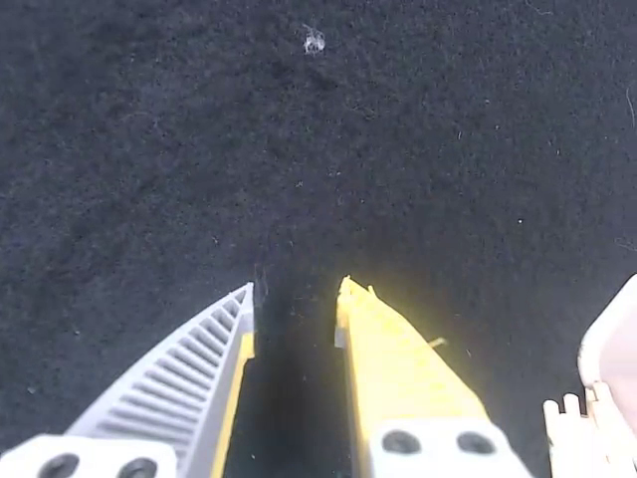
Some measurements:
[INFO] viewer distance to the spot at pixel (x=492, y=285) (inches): 7
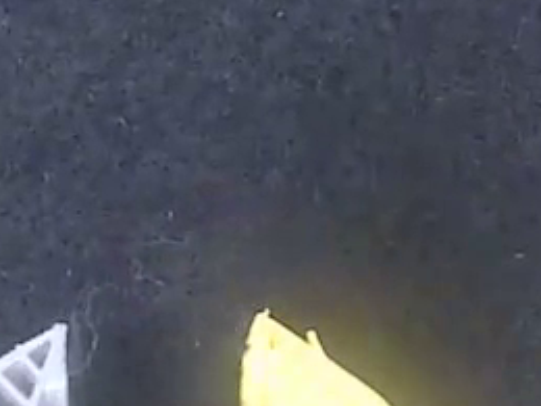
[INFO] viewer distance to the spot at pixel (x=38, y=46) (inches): 5
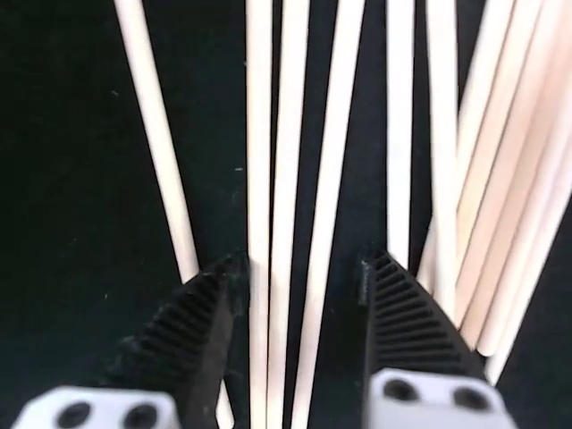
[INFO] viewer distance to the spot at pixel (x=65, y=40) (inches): 4
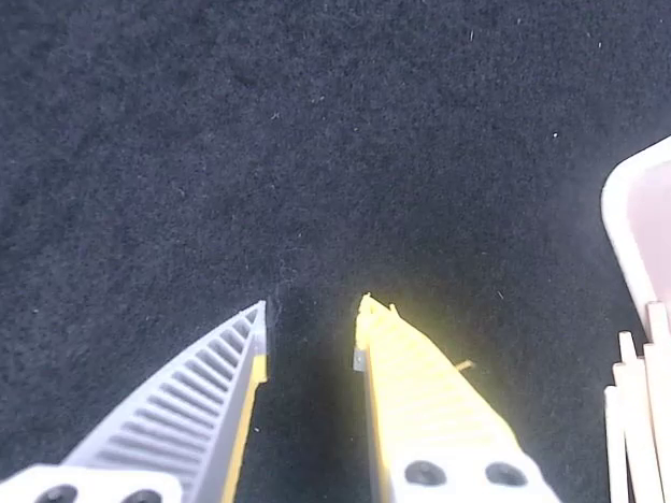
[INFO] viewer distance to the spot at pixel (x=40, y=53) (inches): 5
